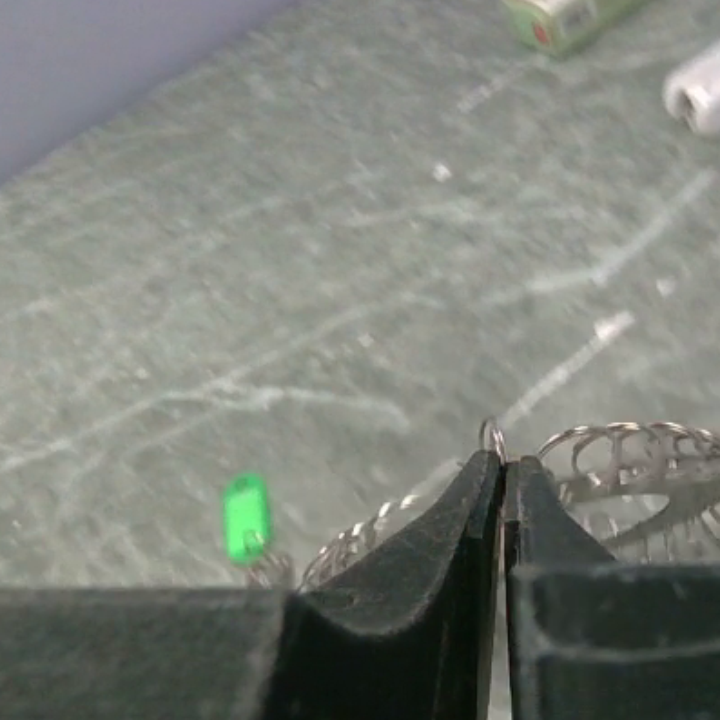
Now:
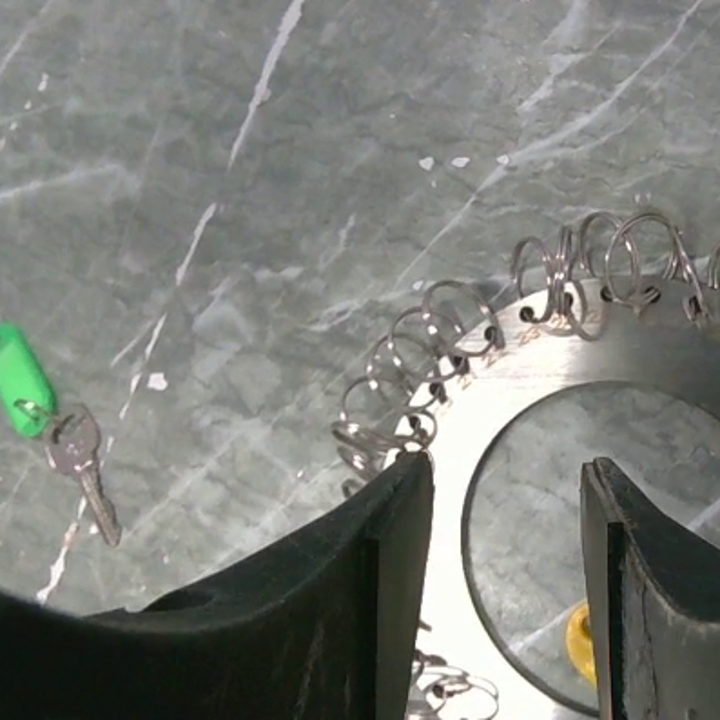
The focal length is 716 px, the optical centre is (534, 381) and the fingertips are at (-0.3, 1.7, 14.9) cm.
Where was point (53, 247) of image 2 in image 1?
[321, 440]
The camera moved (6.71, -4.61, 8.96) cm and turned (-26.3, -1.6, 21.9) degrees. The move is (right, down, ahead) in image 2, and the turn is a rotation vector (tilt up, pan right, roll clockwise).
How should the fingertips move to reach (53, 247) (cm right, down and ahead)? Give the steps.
In image 1: (321, 440)
Lens distortion: small
Corrected for the turn = (321, 440) rotated by (26.3, 1.6, -21.9) degrees = (308, 185)
Shift in x = 308 - 53 = 255 px
Pixels from centre = 308 - 534 = -226 px
Depth = (focal length * move right - pixels from centre * move ahead) / shift = (716 * 6.71 - (-226) * 8.96) / 255 = (4804.36 - (-2024.96)) / 255 = 6829.32 / 255 = 26.8 cm
Right of the camera ≈ -18.3 cm
Down from the camera ≈ -5.1 cm
From the fingertips = (right, down, depth) - fingertips = (-18.3, -5.1, 26.8) - (-0.3, 1.7, 14.9) = (-18.0, -6.8, 11.9) cm
Would the fingertips close on that exact spot? no
